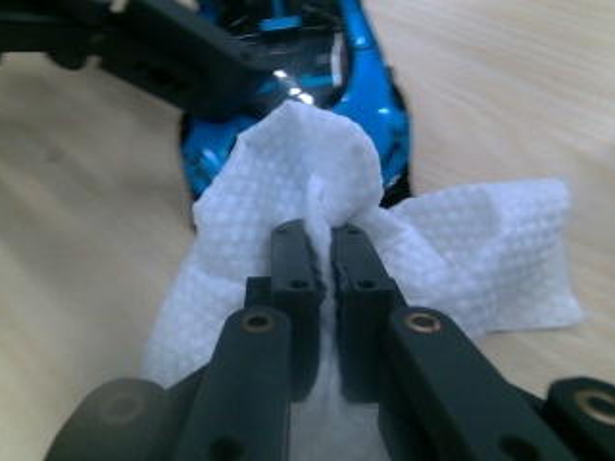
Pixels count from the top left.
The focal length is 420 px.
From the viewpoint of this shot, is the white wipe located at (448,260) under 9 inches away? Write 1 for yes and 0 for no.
1
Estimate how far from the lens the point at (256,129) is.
About 3.6 inches.
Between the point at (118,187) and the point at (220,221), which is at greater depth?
The farther one is the point at (118,187).
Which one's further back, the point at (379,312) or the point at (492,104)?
I'd go with the point at (492,104).
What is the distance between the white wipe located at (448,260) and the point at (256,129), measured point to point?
approx 2.0 inches
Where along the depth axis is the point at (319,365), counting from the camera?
Looks like 3.1 inches.
